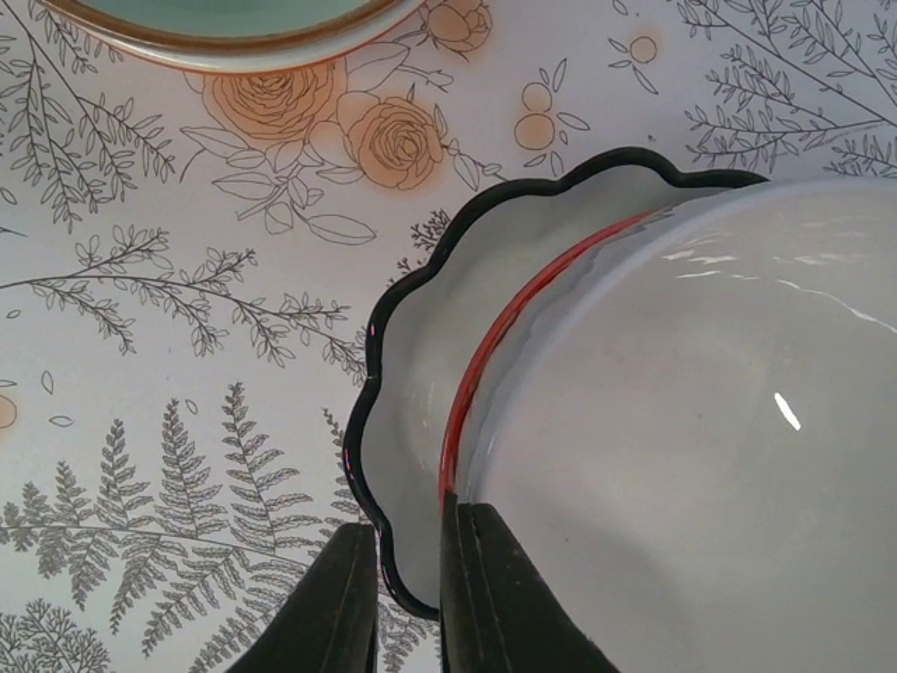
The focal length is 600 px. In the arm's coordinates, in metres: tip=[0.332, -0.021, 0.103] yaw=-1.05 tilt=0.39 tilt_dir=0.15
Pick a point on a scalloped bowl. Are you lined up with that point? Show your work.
Scalloped bowl: at (415, 365)
Going straight down, the gripper lands at: (378, 463)
Error right in the picture ≈ 0.012 m
Error up in the picture ≈ 0.022 m
Picture right, in the arm's axes = (cos(yaw), sin(yaw)) = (cos(-1.05), sin(-1.05)) = (0.498, -0.867)
Picture up, in the arm's axes = (-sin(yaw), cos(yaw)) = (0.867, 0.498)
Move = error right × picture right + error up × picture up = 0.012 × (0.498, -0.867) + 0.022 × (0.867, 0.498) = (0.025, 0.001) m
Target = tip + move = (0.332, -0.021) + (0.025, 0.001) = (0.357, -0.020) m
Distance to move = √(0.025² + 0.001²) = 0.025 m
Lined up (within 0.02 m)? 0.025 ≥ 0.02, so no
